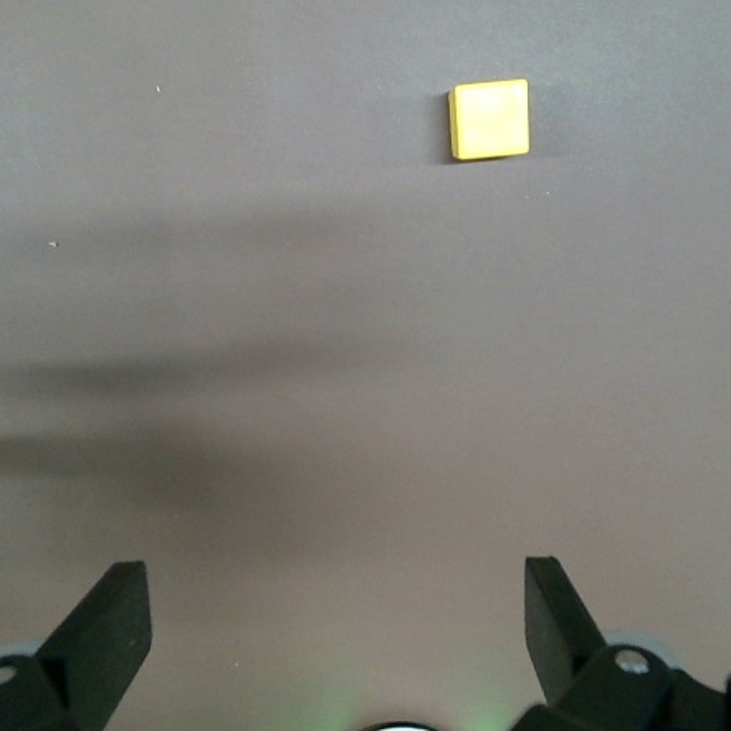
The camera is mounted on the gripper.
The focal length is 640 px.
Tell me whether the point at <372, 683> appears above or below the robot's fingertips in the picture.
below
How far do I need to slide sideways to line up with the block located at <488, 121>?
9.1 cm to the right
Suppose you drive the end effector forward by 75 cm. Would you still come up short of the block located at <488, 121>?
no
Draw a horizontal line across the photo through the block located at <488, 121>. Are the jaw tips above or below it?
below
